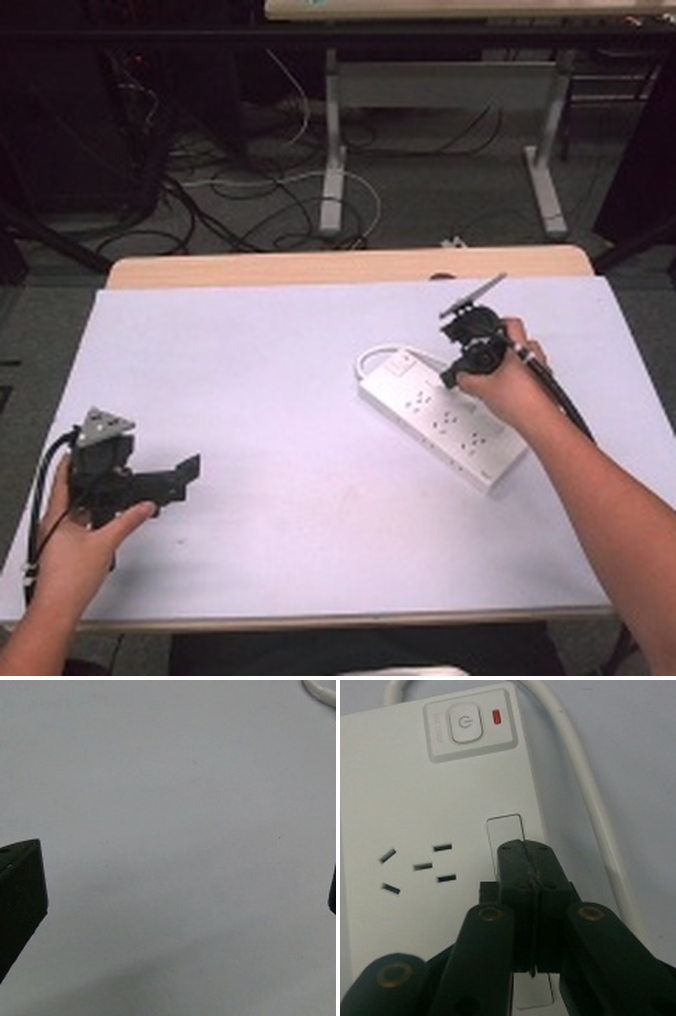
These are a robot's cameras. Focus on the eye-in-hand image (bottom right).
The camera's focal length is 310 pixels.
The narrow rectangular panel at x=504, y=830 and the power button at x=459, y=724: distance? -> Approximately 0.050 m
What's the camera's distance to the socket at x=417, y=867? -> Approximately 0.123 m
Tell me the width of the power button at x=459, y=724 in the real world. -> Approximately 0.014 m
